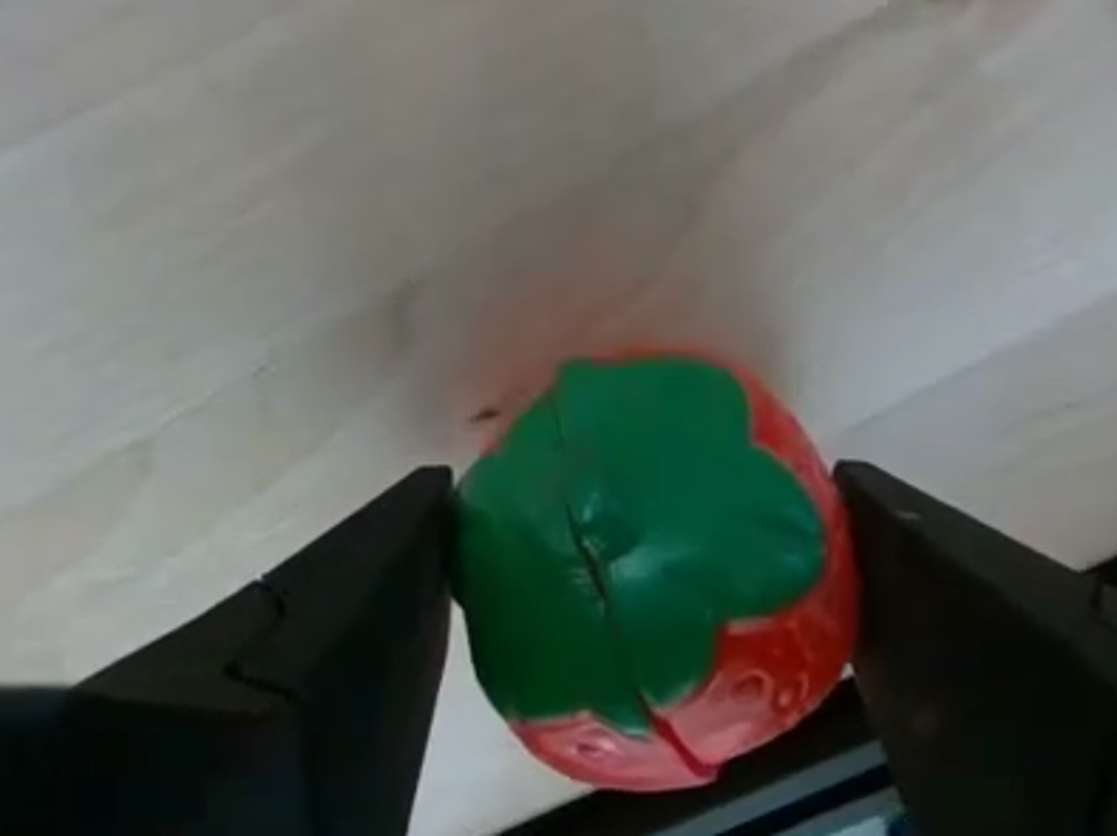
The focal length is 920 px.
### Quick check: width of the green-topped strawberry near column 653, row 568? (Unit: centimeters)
about 3.9 cm

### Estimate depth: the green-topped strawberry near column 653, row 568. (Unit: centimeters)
about 8.1 cm

